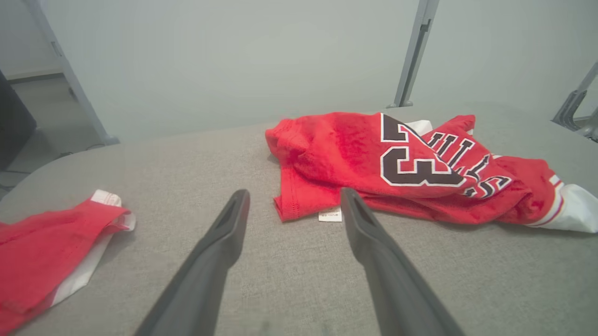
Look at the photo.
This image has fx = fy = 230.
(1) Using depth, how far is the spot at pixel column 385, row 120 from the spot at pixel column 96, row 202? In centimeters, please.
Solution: Around 33.5 cm.
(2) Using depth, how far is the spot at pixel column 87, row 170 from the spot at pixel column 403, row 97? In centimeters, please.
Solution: Around 91.2 cm.
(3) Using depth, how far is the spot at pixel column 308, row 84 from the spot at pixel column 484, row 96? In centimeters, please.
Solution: Around 75.5 cm.
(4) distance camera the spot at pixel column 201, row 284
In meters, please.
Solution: Around 0.063 m.
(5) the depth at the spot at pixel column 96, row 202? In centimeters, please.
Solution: Around 24.2 cm.
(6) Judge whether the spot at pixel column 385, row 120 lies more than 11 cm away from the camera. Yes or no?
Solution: Yes.
